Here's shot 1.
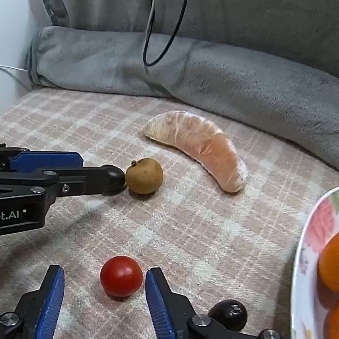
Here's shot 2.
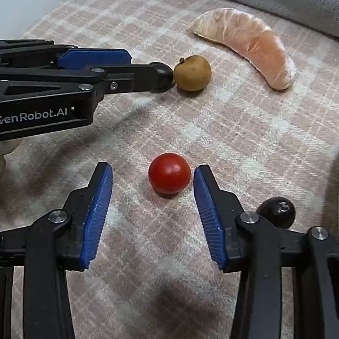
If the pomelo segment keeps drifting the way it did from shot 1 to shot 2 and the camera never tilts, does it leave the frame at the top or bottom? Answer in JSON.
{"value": "top"}

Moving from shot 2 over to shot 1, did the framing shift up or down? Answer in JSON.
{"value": "up"}

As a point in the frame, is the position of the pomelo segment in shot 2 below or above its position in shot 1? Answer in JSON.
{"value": "above"}

